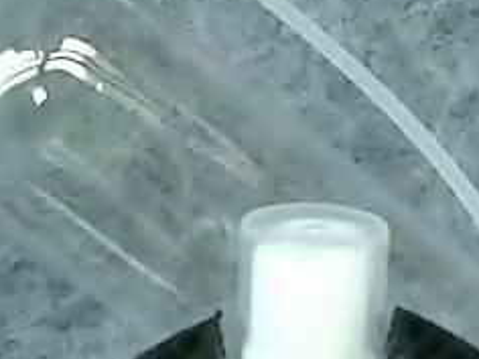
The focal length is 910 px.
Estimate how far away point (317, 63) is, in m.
0.159
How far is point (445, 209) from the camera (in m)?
0.163
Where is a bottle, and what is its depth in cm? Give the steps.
Location: (72, 116)
Opposite edges: (101, 291), (240, 82)
Size in pixels = sqrt((240 - 101)**2 + (291 - 82)**2) = 251 px
True size ~ 4.7 cm
Depth = focal length * true size / size in pixels = 910 * 4.7 / 251 = 17.0 cm
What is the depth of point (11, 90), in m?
0.164
